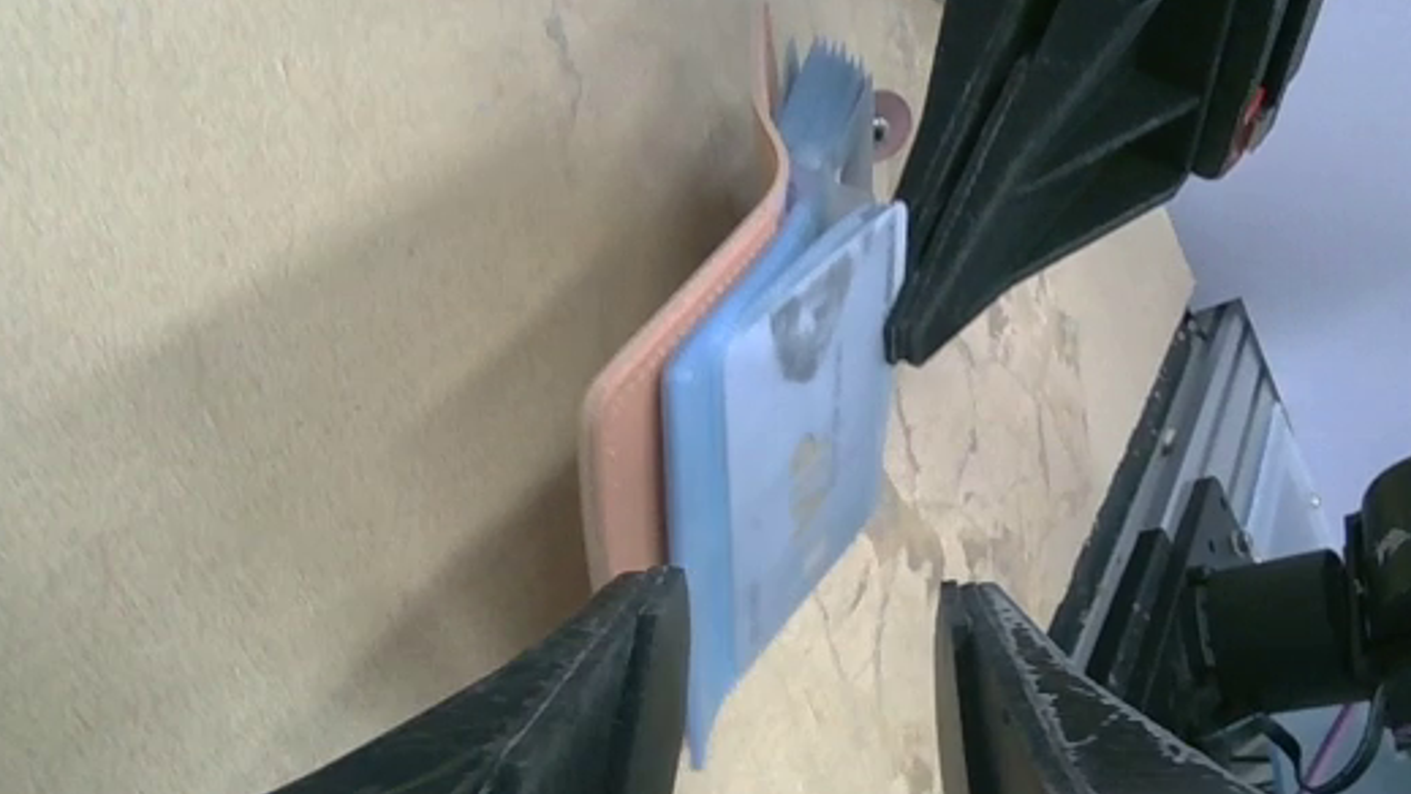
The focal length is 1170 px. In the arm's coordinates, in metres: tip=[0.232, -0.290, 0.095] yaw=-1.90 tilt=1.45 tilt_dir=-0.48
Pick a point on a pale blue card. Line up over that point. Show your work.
Pale blue card: at (789, 441)
Spot straight below the gripper: (404, 718)
Gap right in the image: about 0.023 m
Gap up in the image: about 0.043 m
Image right, in the arm's axes = (cos(yaw), sin(yaw)) = (cos(-1.90), sin(-1.90)) = (-0.323, -0.946)
Image up, in the arm's axes = (-sin(yaw), cos(yaw)) = (0.946, -0.323)
Move = gap right * image right + gap up * image up = 0.023 * (-0.323, -0.946) + 0.043 * (0.946, -0.323) = (0.033, -0.036) m
Goal = tip + move = (0.232, -0.290) + (0.033, -0.036) = (0.265, -0.326) m
Length of the move = sqrt(0.033^2 + (-0.036)^2) = 0.049 m
Lined up already (within 0.02 m)? 0.049 >= 0.02, so no
